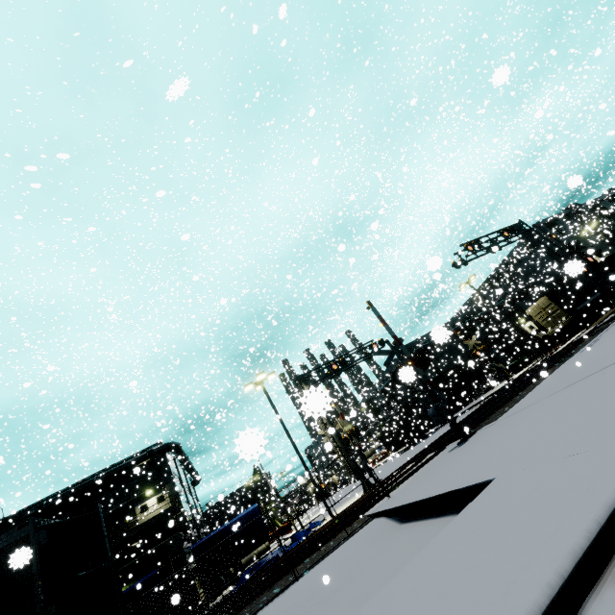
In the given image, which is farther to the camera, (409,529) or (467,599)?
(409,529)

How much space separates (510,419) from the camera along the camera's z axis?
9977 mm

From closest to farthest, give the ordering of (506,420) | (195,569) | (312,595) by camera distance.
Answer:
1. (312,595)
2. (506,420)
3. (195,569)

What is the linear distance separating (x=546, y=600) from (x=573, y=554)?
0.46m

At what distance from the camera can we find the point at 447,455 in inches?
471

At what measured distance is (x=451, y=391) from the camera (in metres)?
38.7

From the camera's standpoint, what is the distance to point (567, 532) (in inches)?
106

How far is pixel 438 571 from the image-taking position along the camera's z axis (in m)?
3.68

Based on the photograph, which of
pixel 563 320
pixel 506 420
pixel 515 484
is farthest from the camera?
pixel 563 320

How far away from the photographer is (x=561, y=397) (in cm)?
805

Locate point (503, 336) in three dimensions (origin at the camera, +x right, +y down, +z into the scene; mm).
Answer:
(29670, 4447, 46656)

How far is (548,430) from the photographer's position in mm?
6059

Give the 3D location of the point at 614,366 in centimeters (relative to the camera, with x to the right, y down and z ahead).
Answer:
(734, 141, 735)

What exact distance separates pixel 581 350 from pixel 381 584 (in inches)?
709

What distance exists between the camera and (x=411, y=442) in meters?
39.9

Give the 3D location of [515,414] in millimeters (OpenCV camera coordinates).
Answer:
(6924, 3566, 10234)

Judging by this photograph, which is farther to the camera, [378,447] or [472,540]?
[378,447]

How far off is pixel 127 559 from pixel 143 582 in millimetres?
15194

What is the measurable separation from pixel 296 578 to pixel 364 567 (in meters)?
3.21

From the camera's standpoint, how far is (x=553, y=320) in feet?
94.7

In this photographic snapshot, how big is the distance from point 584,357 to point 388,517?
1157 cm

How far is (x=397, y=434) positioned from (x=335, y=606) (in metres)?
38.8

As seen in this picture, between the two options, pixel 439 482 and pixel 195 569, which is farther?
pixel 195 569
